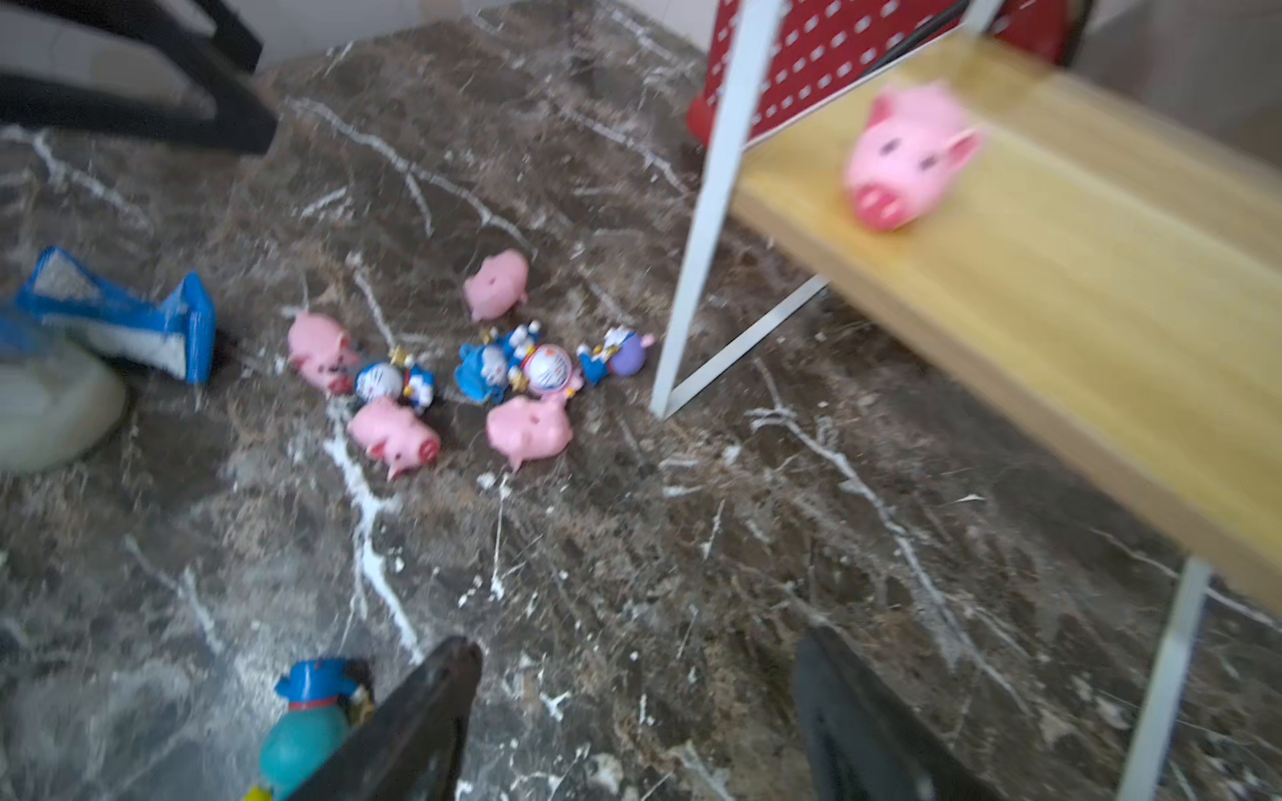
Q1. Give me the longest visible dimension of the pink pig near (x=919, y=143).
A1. 4.6 centimetres.

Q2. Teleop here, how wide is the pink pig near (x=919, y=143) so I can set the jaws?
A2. Approximately 3.0 centimetres.

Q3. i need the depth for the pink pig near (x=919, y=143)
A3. Depth: 12.7 centimetres.

